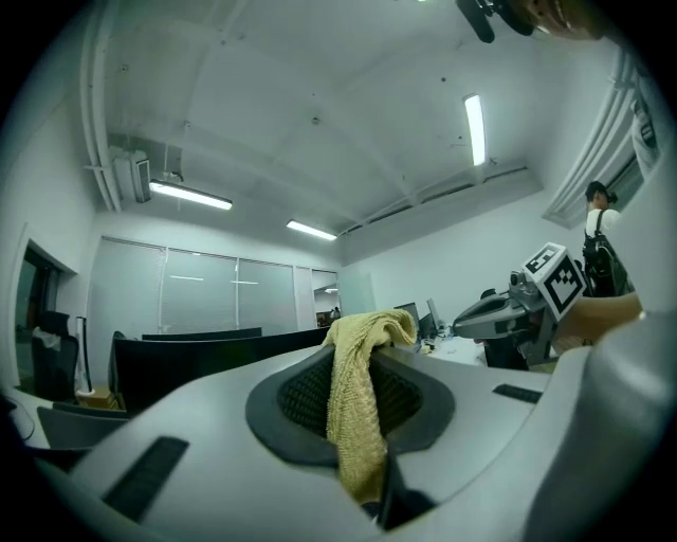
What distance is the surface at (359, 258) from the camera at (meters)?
Approximately 4.386 meters.
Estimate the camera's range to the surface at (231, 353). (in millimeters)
The camera is 291 millimeters from the surface at (231, 353).
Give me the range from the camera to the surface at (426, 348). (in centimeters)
Somewhere near 123.2 centimeters.
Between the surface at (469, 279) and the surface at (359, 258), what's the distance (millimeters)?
Best guess: 2712 millimeters.
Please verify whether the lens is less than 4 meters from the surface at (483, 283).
Yes.
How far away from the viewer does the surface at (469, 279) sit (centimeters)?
I'd estimate 263.0 centimeters.
